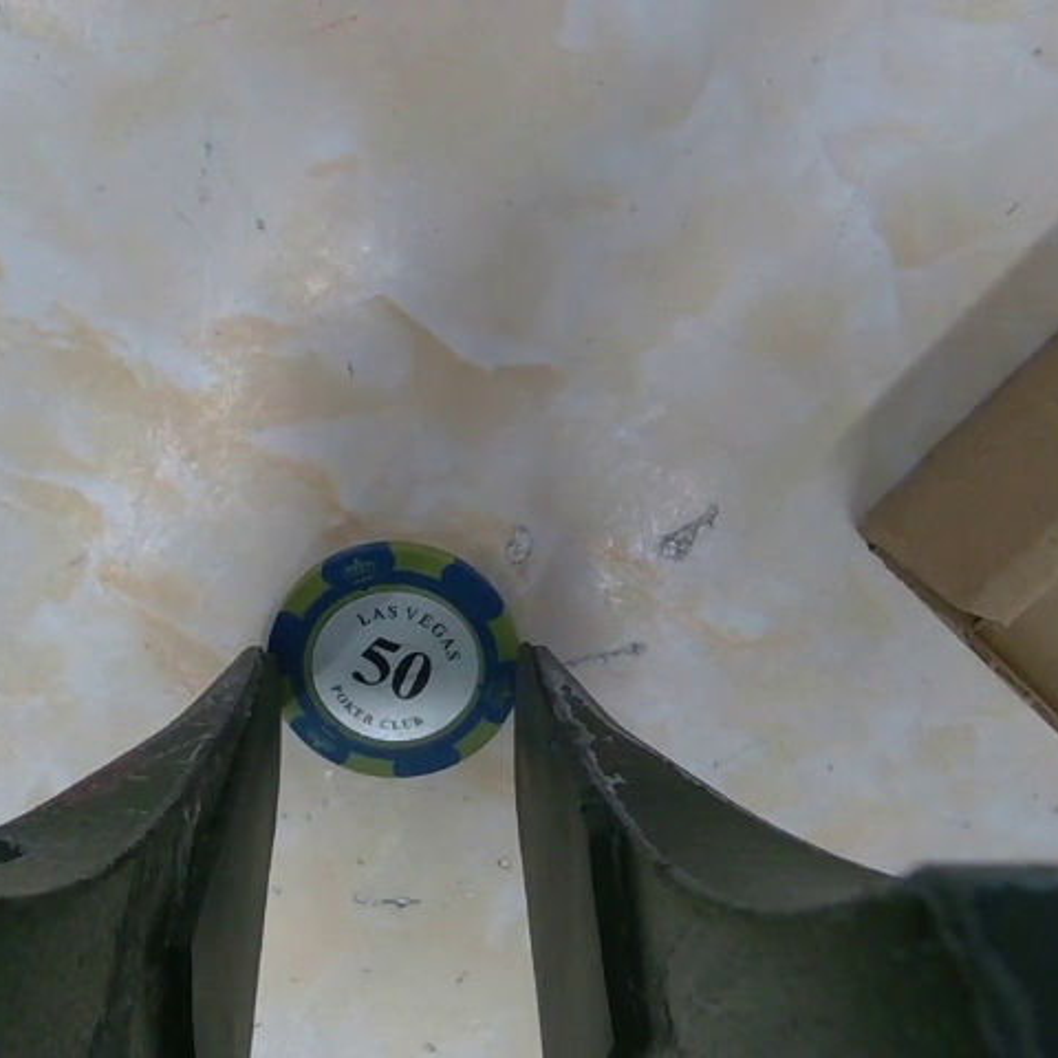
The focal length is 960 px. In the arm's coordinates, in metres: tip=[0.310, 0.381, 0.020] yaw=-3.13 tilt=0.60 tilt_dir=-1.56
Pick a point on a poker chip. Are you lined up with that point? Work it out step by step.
Poker chip: pixel (391, 627)
Where the gripper would land if lowered straight down: (403, 666)
Error right in the picture ≈ -0.002 m
Error up in the picture ≈ 0.007 m
Picture right, in the arm's axes = (cos(yaw), sin(yaw)) = (cos(-3.13), sin(-3.13)) = (-1.000, -0.012)
Picture up, in the arm's axes = (-sin(yaw), cos(yaw)) = (0.012, -1.000)
Move = error right * picture right + error up * picture up = -0.002 * (-1.000, -0.012) + 0.007 * (0.012, -1.000) = (0.002, -0.007) m
Goal = tip + move = (0.310, 0.381) + (0.002, -0.007) = (0.312, 0.374) m
Distance to move = sqrt(0.002^2 + (-0.007)^2) = 0.007 m
Lined up (within 0.02 m)? 0.007 < 0.02, so yes
